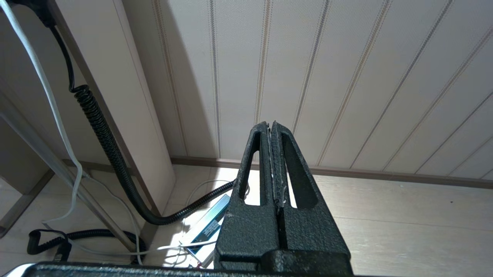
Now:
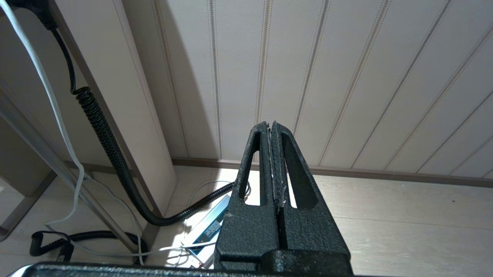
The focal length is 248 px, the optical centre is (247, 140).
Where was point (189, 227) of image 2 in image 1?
[188, 227]
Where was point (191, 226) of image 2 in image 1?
[190, 225]
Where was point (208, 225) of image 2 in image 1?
[207, 224]
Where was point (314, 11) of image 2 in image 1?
[314, 11]
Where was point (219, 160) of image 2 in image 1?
[218, 159]
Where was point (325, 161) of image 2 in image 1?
[324, 161]
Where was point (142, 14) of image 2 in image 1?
[142, 12]
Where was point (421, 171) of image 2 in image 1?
[420, 171]
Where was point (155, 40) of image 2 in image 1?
[154, 38]
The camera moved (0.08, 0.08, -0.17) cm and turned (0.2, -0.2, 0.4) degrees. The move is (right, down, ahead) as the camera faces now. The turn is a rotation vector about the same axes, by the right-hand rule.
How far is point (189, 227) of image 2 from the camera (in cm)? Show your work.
Same point in image 1: (188, 227)
Lens distortion: small
Corrected for the turn = (188, 227) rotated by (-0.2, 0.2, -0.4) degrees = (189, 228)
Disparity in y = 228 - 227 = 1 px, too small to triangulate
Estimated depth ≈ 81.5 cm
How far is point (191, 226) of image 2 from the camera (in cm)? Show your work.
Same point in image 1: (190, 225)
Lens distortion: small
Corrected for the turn = (190, 225) rotated by (-0.2, 0.2, -0.4) degrees = (191, 226)
Disparity in x = 191 - 191 = 0 px, too small to triangulate
Estimated depth ≈ 81.9 cm
